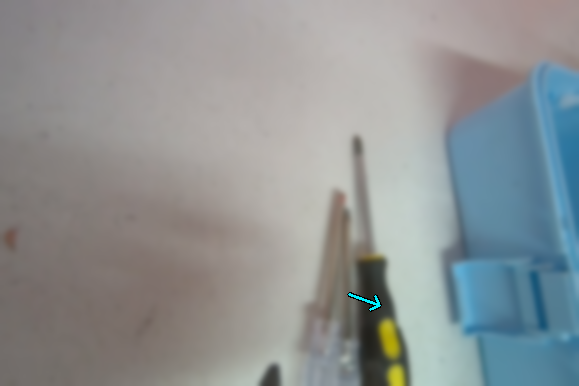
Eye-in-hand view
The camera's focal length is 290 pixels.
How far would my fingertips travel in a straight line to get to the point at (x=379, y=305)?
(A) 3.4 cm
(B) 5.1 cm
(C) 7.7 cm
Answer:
C
